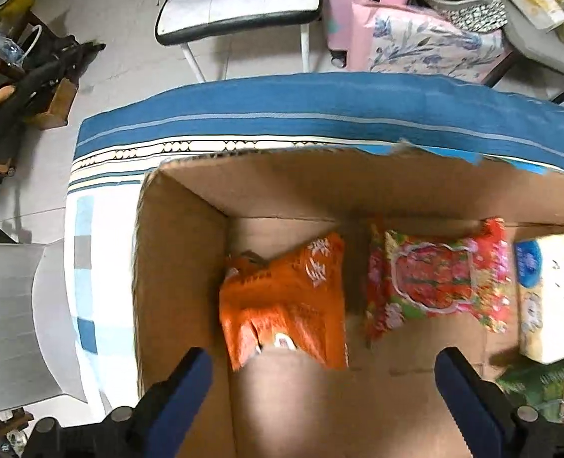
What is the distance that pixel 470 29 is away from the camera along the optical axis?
620 mm

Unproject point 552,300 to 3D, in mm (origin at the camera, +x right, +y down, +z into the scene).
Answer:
(186, 45, 146)

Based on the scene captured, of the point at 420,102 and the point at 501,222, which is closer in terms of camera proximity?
the point at 501,222

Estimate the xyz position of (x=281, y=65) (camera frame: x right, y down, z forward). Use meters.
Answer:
(-0.019, -0.634, 1.065)

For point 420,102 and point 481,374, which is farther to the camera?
point 420,102

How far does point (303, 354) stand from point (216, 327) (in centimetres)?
6.5

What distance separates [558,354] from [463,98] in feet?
0.755

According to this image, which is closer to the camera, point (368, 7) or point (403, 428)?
point (403, 428)

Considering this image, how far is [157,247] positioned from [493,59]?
1.061m

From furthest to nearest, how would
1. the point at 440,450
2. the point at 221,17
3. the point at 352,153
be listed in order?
the point at 221,17 > the point at 440,450 > the point at 352,153

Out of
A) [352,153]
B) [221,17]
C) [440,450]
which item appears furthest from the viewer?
[221,17]

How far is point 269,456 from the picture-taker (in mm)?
194

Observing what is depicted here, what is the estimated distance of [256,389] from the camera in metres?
0.204

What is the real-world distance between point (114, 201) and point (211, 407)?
184 millimetres

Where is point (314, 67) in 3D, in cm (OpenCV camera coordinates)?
(10.2, -60.6, 102.2)

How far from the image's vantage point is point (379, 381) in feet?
0.647

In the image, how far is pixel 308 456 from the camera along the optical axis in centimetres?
19.1

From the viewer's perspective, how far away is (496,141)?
20.8cm

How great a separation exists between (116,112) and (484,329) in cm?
39.2

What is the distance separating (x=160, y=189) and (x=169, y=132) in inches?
5.24

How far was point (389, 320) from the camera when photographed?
0.175m

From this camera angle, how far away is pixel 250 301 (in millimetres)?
167

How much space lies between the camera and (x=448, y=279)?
0.176 meters
